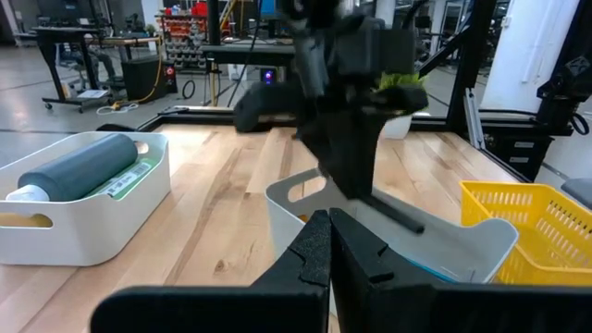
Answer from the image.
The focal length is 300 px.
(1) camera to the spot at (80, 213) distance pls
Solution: 270 mm
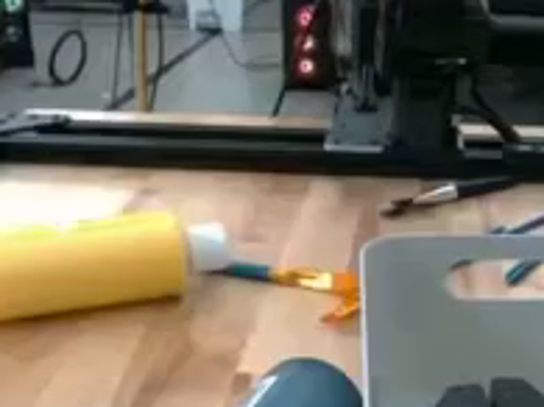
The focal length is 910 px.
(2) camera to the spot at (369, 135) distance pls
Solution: 761 mm
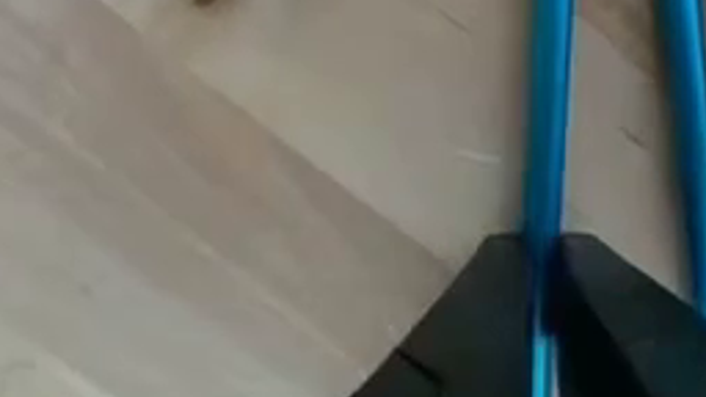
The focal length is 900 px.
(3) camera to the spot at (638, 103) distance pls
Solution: 99 mm
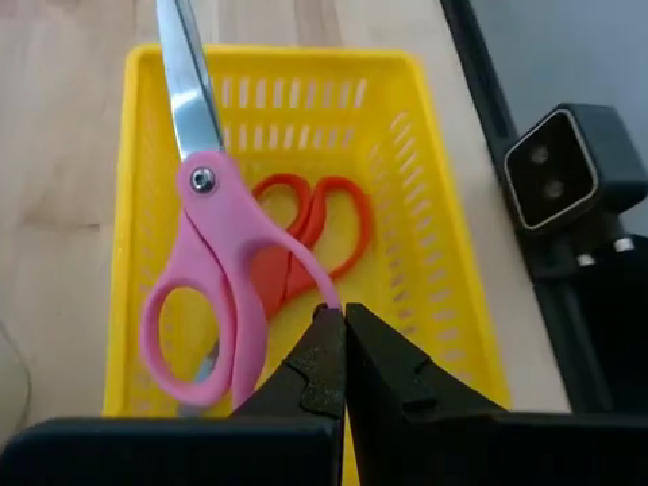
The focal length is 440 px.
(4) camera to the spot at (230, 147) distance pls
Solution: 198 mm
